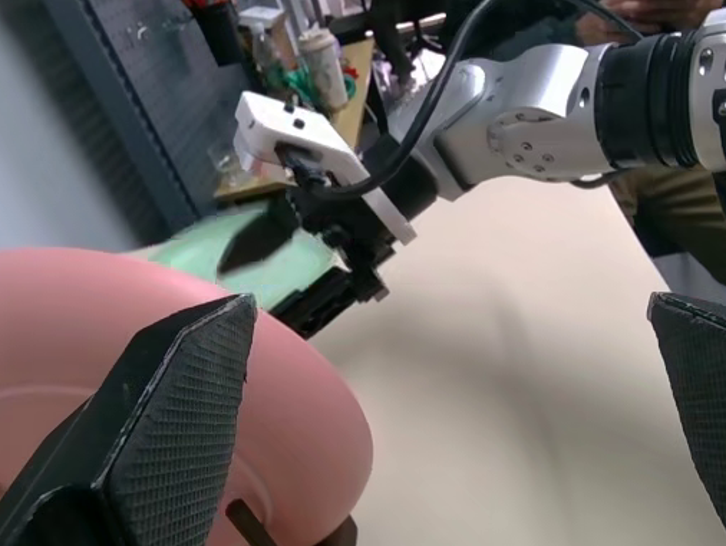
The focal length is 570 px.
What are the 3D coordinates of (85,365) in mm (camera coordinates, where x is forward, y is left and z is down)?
(198, 94, 32)

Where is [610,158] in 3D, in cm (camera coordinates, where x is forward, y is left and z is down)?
(27.3, -12.3, -5.6)

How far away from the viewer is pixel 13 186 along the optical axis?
923mm

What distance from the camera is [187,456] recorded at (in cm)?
7.5

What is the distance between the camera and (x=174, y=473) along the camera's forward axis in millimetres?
71

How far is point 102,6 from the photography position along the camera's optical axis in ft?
2.923

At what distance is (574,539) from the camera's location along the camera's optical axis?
0.851 ft

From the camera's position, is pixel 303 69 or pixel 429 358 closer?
pixel 429 358

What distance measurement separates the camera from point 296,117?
0.980 ft

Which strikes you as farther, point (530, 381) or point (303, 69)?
point (303, 69)

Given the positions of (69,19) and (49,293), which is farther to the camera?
(69,19)

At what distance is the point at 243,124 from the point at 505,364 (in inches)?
8.41

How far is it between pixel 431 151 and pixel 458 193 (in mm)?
36

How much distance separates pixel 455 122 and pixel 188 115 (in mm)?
879

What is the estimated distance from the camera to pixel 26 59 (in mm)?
966

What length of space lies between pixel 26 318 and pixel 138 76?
873 millimetres

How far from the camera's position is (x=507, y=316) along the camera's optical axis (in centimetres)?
39.3

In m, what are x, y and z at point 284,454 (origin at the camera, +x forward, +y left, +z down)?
(0.217, 0.029, 0.069)

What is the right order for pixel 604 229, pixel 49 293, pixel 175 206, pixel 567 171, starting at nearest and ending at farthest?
1. pixel 49 293
2. pixel 567 171
3. pixel 604 229
4. pixel 175 206

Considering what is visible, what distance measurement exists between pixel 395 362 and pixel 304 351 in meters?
0.191

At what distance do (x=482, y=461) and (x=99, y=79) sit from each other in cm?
87.3

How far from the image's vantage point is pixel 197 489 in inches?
3.03

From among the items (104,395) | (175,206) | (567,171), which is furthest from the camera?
(175,206)
